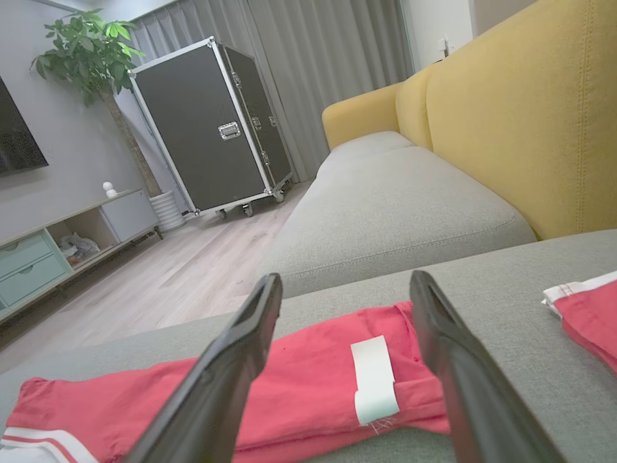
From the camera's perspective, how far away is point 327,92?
11.243 ft

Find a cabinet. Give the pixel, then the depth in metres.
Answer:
(26, 263), 1.949 metres

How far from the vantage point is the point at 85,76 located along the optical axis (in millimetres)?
2844

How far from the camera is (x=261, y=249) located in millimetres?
1894

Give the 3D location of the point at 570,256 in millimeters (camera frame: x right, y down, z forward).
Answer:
(294, 27, 323)

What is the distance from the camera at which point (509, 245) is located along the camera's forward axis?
51.8cm

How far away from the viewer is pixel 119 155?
3.319 meters

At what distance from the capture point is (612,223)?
433 mm

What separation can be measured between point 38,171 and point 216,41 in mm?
1625

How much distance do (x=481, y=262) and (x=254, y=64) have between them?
332.0 cm

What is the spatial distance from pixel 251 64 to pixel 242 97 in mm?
697

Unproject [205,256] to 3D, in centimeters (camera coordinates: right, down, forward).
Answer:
(-65.9, 16.5, 212.6)

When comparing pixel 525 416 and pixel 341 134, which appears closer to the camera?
pixel 525 416

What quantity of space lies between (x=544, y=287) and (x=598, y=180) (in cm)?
28.1

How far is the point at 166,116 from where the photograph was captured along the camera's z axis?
2617 millimetres

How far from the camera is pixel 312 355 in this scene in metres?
0.250

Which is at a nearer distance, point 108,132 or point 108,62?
point 108,62

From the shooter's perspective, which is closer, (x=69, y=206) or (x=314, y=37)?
(x=69, y=206)
